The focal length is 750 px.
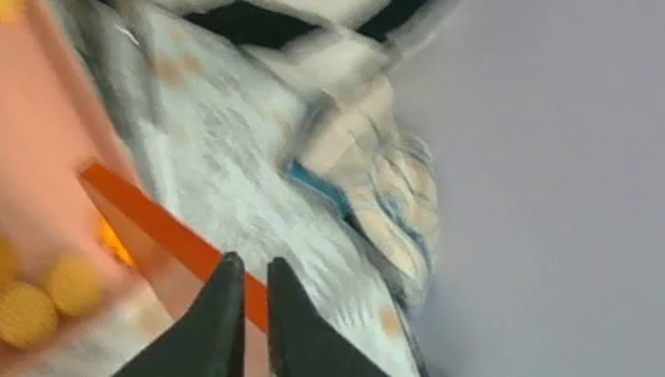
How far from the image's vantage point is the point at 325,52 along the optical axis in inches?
32.22

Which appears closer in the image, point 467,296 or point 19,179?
point 19,179

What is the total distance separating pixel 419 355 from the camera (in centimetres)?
104.4

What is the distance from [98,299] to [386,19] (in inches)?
16.74

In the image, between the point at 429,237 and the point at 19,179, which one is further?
the point at 429,237

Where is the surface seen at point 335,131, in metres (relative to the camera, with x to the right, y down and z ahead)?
(0.002, -0.070, 0.916)

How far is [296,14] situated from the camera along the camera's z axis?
0.737 metres

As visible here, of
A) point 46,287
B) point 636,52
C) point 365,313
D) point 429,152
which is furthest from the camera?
point 429,152

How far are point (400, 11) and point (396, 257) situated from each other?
0.310 m

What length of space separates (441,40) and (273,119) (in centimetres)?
23.8

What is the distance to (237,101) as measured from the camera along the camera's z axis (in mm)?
853

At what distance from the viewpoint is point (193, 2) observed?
2.231ft

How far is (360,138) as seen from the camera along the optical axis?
0.944 m

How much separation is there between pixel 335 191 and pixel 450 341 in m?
0.283

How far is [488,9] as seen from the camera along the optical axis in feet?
2.990

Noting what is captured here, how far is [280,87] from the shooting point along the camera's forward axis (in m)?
0.926

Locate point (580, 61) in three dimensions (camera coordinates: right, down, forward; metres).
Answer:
(0.278, -0.144, 0.867)

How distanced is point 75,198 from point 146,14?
0.249 metres

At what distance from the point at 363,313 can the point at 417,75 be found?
0.312 m

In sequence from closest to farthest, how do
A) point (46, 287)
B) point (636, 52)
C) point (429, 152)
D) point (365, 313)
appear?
1. point (46, 287)
2. point (636, 52)
3. point (365, 313)
4. point (429, 152)

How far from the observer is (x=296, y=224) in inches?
34.29

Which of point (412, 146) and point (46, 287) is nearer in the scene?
point (46, 287)

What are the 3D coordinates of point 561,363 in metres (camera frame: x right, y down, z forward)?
(0.278, 0.214, 0.945)
